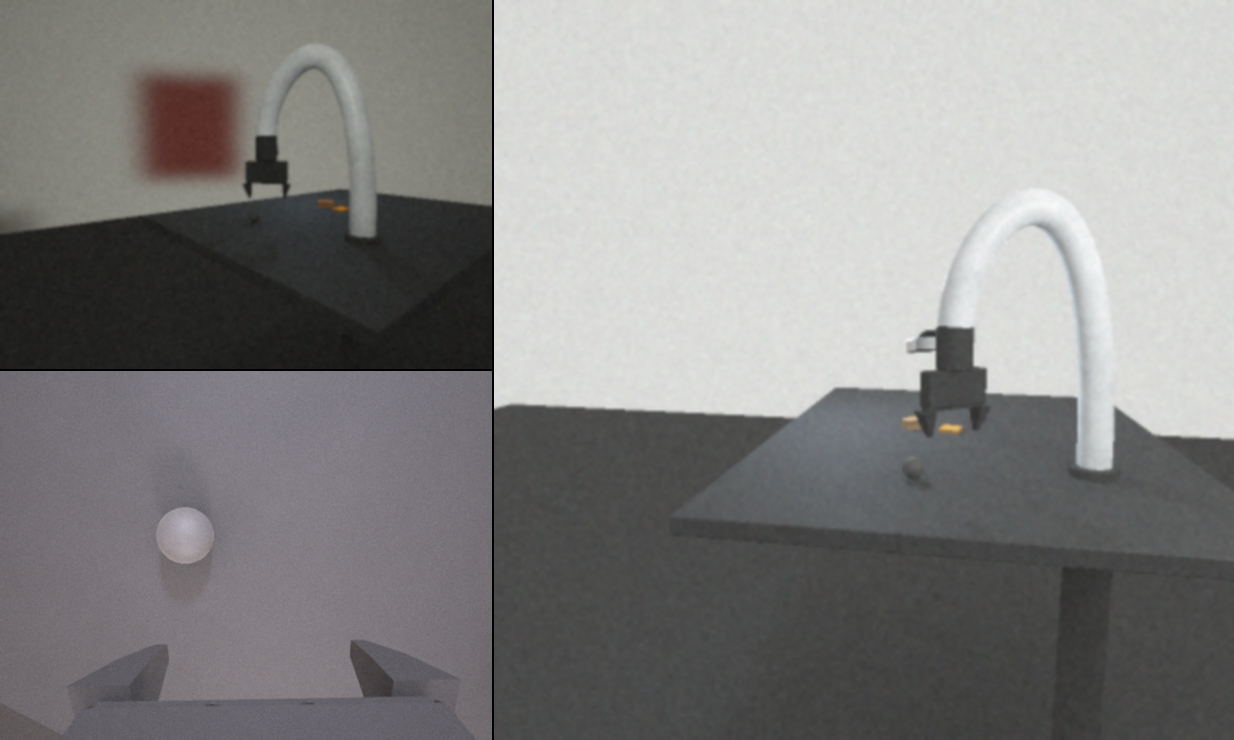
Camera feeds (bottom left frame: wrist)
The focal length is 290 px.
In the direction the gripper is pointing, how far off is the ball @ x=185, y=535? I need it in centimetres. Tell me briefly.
For the fingertips to be even with the ball @ x=185, y=535, the arm must advance 4.8 cm.
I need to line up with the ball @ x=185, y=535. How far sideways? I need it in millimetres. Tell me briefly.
To be in line with the ball @ x=185, y=535, the fingertips should slide 47 mm left.
